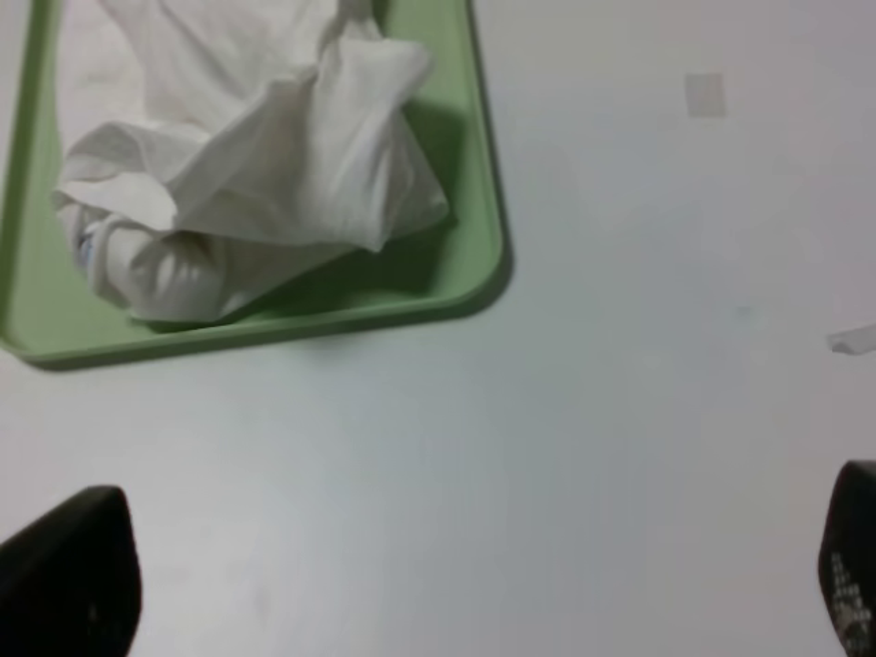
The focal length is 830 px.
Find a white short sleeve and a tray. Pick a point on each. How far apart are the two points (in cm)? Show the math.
White short sleeve: pixel (247, 149), depth ≈ 32.2 cm
Tray: pixel (474, 205), depth ≈ 42.4 cm
Gap across the image ≈ 9.1 cm
Depth gap = 42.4 − 32.2 = 10.2 cm
Total distance = √(gap across the image² + depth gap²) = √(9.1² + 10.2²) = 13.7 cm
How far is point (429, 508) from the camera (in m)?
0.374
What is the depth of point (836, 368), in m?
0.369
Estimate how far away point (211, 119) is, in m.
0.356
